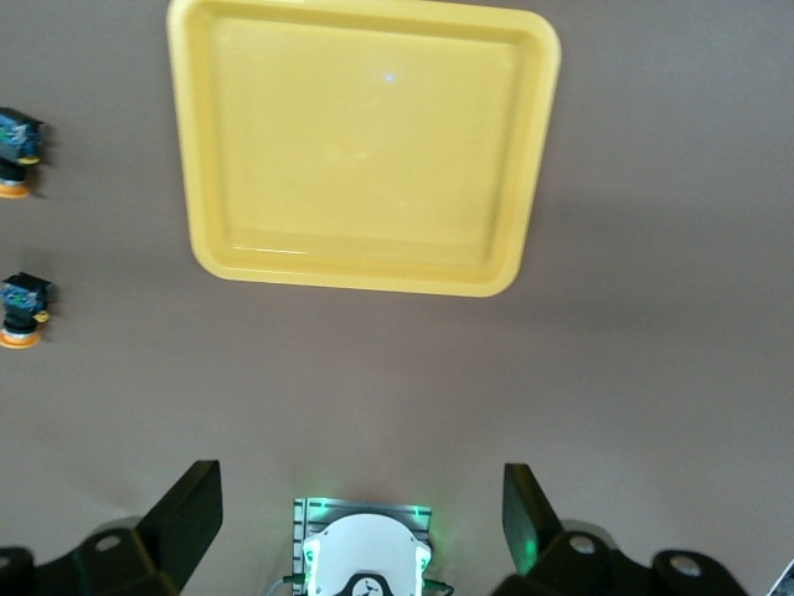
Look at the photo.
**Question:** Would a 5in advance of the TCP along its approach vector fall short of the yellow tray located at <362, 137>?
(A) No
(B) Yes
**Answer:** B

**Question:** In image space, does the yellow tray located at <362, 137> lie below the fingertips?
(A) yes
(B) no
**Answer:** B

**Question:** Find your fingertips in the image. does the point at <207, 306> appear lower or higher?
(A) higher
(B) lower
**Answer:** A

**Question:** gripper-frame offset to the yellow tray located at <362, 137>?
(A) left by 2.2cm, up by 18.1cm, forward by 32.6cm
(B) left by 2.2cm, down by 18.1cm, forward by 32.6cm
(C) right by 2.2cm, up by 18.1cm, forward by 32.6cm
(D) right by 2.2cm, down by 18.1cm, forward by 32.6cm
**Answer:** A

